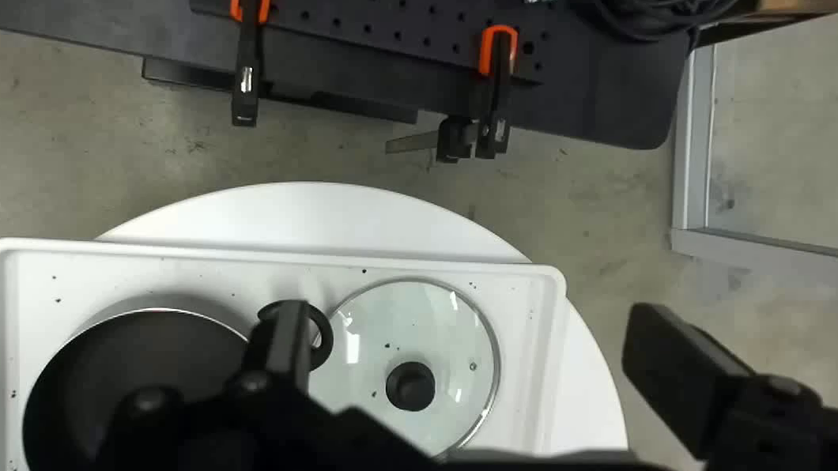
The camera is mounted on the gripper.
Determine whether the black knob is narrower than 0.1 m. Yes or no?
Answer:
Yes
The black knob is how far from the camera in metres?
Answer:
Approx. 0.685 m
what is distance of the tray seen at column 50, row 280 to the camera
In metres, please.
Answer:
Approx. 0.640 m
